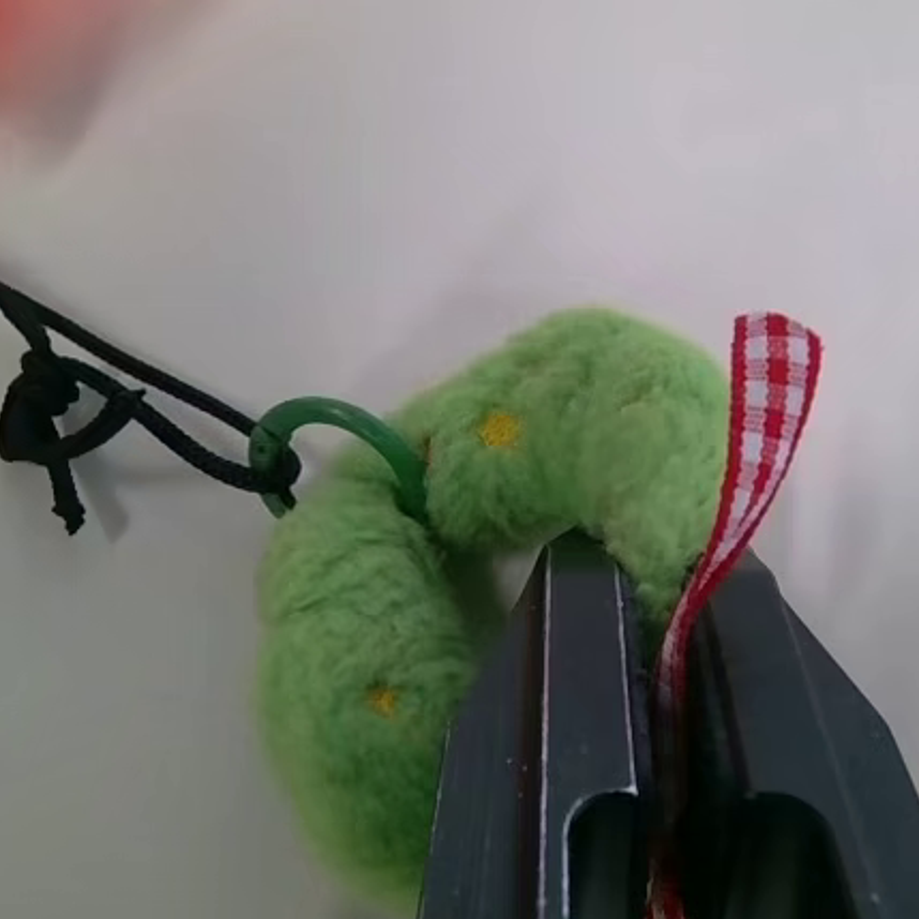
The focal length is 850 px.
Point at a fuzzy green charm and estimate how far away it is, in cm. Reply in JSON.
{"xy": [588, 427], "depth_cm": 9.0}
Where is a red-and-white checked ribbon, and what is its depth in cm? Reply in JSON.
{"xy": [778, 352], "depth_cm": 7.2}
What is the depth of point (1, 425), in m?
0.12
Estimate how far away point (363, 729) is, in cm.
8.0
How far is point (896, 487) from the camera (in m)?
0.12
